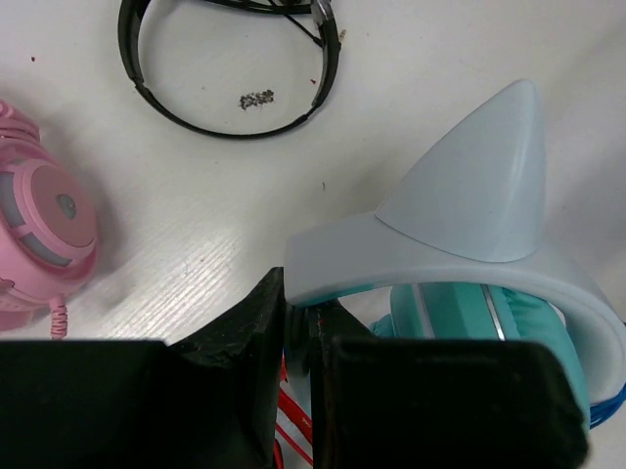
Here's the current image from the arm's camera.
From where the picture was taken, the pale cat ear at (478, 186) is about 10cm away.
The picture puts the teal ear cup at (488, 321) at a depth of 12cm.
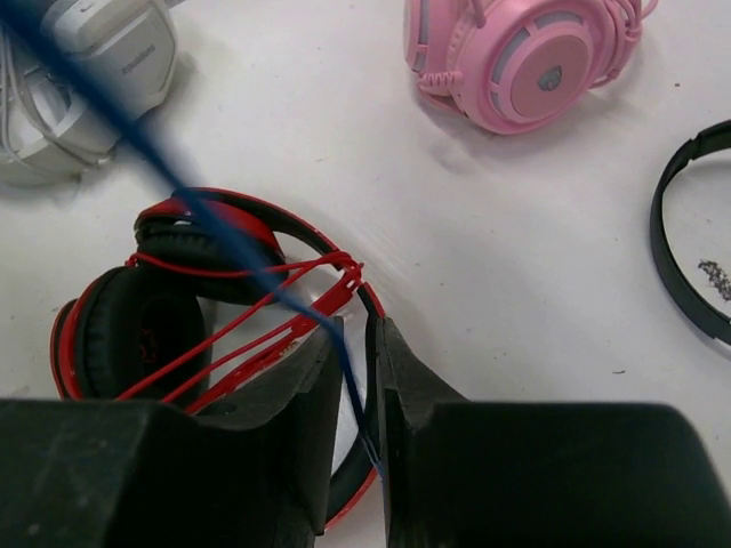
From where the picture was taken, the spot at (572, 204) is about 30cm away.
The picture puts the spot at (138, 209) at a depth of 35cm.
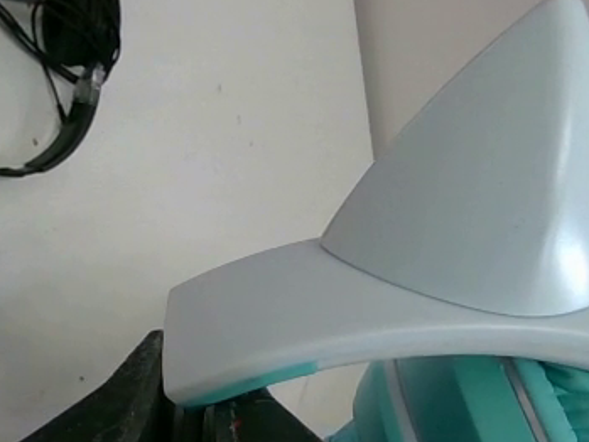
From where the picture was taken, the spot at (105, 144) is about 51cm away.
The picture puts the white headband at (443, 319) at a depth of 11cm.
